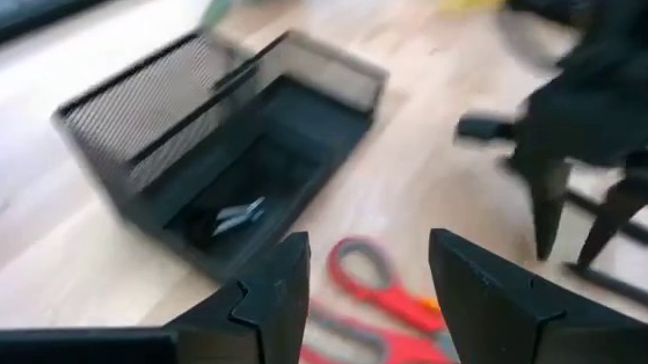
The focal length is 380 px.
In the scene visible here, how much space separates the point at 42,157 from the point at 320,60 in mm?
235

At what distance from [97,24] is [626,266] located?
0.542m

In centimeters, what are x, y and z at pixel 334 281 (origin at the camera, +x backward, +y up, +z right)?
(-25.6, -6.7, 0.7)

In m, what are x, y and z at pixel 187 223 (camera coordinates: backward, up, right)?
(-0.238, -0.026, -0.086)

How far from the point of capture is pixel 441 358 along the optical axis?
0.232 meters

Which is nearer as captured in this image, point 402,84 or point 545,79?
point 402,84

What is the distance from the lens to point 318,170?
272 millimetres

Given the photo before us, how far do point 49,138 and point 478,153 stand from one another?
366 mm

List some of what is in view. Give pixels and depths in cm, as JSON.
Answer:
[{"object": "red-handled scissors", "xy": [381, 300], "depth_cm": 24.7}]

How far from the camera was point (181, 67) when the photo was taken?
0.237 m

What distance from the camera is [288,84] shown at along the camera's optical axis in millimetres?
359

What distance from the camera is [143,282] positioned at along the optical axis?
24.1 cm

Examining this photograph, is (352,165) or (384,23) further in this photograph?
(384,23)

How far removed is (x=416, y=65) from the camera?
420mm

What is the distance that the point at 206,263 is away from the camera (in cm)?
23.5

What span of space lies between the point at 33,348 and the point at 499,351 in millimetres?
72

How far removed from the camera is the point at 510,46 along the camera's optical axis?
469 millimetres

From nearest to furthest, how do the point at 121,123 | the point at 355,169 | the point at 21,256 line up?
the point at 121,123 < the point at 21,256 < the point at 355,169
